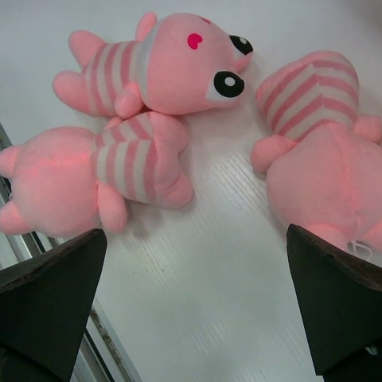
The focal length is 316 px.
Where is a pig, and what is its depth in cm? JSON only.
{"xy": [332, 151], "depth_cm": 24.3}
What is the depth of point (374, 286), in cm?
7.5
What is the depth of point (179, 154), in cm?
35.3
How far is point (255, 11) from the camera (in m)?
0.375
